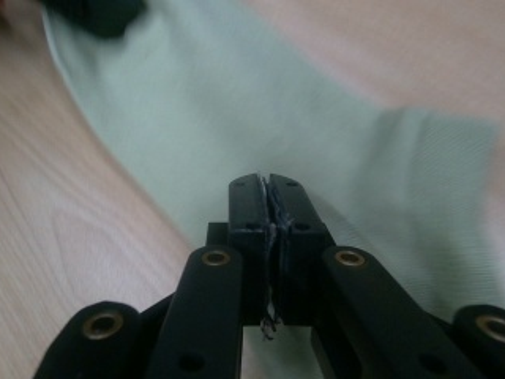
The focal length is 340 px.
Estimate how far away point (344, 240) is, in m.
0.115
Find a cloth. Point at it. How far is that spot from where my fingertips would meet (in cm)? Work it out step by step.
Where the fingertips would meet: at (255, 209), depth ~ 11.2 cm
Cloth: at (210, 108), depth ~ 13.7 cm
Forward = object depth - fingertip depth = 13.7 - 11.2 = 2.5 cm
Right of the fingertips ~ -1.6 cm
Down from the fingertips ~ -3.9 cm
Distance = sqrt(forward**2 + right**2 + down**2) = sqrt(2.5**2 + (-1.6)**2 + (-3.9)**2) = 4.9 cm
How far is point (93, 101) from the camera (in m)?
0.146
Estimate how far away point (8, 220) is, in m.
0.135
